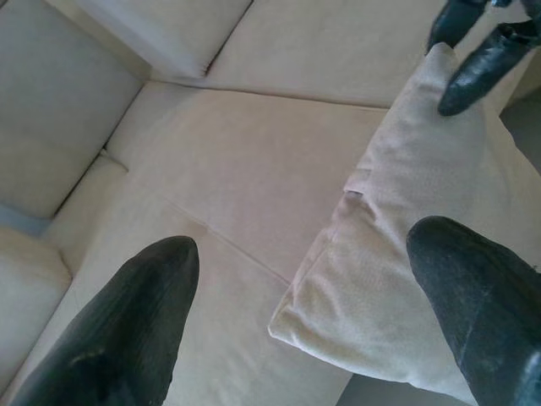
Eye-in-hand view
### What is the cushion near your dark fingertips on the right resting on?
It is resting on the beige sofa.

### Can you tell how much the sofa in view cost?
No, I can't tell the sofa's price from a photo.

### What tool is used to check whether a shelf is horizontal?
A spirit level

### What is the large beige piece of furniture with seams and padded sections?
It is a sofa.

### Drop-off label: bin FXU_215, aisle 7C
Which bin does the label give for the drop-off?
FXU_215

### What's farther from the viewpoint: pixel (x=507, y=54) or the sofa seat near (x=254, y=161)?
The sofa seat near (x=254, y=161)

